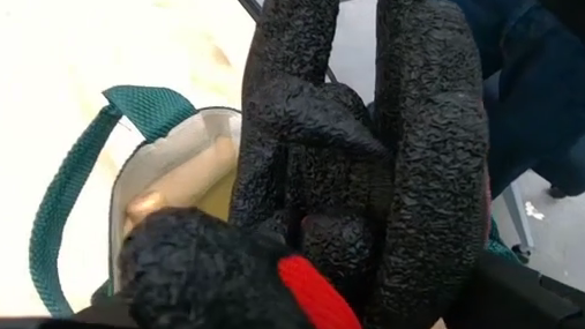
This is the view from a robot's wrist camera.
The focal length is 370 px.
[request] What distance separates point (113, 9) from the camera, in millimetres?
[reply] Looks like 423 mm.
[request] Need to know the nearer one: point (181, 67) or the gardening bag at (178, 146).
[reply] The gardening bag at (178, 146) is the nearer one.
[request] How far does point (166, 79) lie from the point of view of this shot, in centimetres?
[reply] I'd estimate 37.4 cm.
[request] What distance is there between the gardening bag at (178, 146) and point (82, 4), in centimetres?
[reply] Estimated: 35.8 cm.
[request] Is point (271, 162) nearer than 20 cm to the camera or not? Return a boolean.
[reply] True
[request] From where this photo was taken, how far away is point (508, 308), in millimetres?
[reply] Somewhere near 66 mm.
